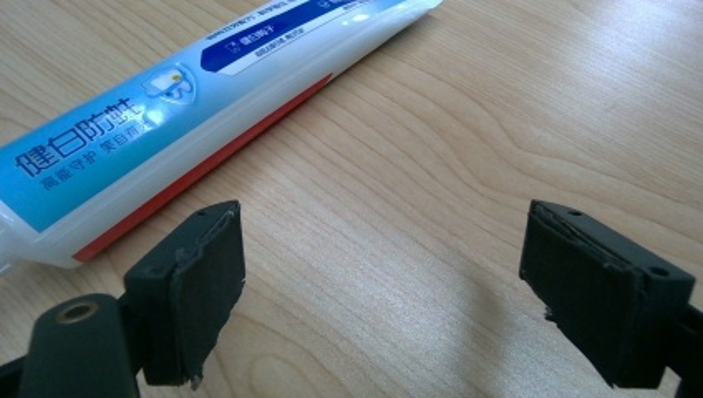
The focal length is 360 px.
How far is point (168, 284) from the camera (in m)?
0.060
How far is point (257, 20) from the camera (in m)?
0.135
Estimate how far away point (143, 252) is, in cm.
12.1
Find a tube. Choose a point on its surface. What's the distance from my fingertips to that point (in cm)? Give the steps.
Where the fingertips would meet: at (379, 219), depth ≈ 11.2 cm
Tube: at (156, 125), depth ≈ 10.9 cm
Forward = object depth − fingertip depth = 10.9 − 11.2 = -0.3 cm
Right of the fingertips ≈ -6.8 cm
Down from the fingertips ≈ -2.9 cm
Total distance = √(forward² + right² + down²) = √((-0.3)² + (-6.8)² + (-2.9)²) = 7.4 cm
